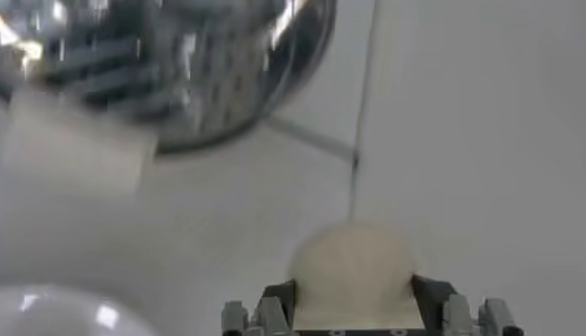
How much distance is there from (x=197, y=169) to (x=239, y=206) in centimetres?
6.5

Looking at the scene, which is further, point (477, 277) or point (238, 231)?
point (238, 231)

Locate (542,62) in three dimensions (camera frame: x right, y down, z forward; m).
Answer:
(0.243, -0.103, 0.395)

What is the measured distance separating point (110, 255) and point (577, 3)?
521 mm

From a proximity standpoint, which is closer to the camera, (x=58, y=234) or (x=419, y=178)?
(x=58, y=234)

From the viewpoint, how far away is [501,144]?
41.4cm

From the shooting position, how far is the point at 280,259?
0.529m

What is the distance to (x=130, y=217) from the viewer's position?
0.463 metres

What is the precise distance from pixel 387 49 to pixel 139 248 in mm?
398

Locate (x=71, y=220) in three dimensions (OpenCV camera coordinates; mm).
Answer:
(-215, 52, 439)

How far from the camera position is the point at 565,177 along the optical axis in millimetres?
375

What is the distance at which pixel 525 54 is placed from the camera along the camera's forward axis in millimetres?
415

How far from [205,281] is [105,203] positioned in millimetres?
132

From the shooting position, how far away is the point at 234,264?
50.3cm

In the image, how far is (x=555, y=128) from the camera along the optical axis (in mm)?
382

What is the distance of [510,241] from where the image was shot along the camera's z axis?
0.379m

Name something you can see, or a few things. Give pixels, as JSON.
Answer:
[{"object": "held bun", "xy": [351, 260]}]

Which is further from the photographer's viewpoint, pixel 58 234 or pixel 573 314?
pixel 58 234
